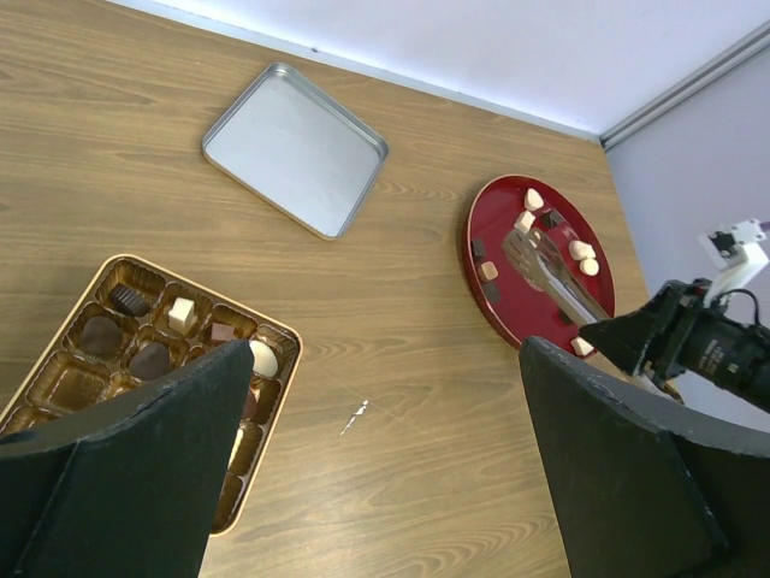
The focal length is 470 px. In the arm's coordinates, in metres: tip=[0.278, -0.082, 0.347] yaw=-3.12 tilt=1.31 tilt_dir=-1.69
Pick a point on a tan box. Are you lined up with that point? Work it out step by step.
Tan box: at (67, 379)
Where the gripper would land if lowered straight down: (211, 440)
Gap right in the image: about -0.119 m
Gap up in the image: about 0.040 m
Image right, in the arm's axes = (cos(yaw), sin(yaw)) = (cos(-3.12), sin(-3.12)) = (-1.000, -0.022)
Image up, in the arm's axes = (-sin(yaw), cos(yaw)) = (0.022, -1.000)
Move = gap right * image right + gap up * image up = -0.119 * (-1.000, -0.022) + 0.040 * (0.022, -1.000) = (0.120, -0.037) m
New position = tip + move = (0.278, -0.082) + (0.120, -0.037) = (0.398, -0.119) m
Distance to move = sqrt(0.120^2 + (-0.037)^2) = 0.126 m
Lined up (within 0.02 m)? 0.126 >= 0.02, so no
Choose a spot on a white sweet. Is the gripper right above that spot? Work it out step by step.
White sweet: at (266, 364)
Where the gripper would land if lowered straight down: (211, 440)
Gap right in the image: about 0.035 m
Gap up in the image: about 0.067 m
Image right, in the arm's axes = (cos(yaw), sin(yaw)) = (cos(-3.12), sin(-3.12)) = (-1.000, -0.022)
Image up, in the arm's axes = (-sin(yaw), cos(yaw)) = (0.022, -1.000)
Move = gap right * image right + gap up * image up = 0.035 * (-1.000, -0.022) + 0.067 * (0.022, -1.000) = (-0.034, -0.068) m
New position = tip + move = (0.278, -0.082) + (-0.034, -0.068) = (0.244, -0.150) m
Distance to move = sqrt((-0.034)^2 + (-0.068)^2) = 0.076 m
Lined up (within 0.02 m)? 0.076 >= 0.02, so no
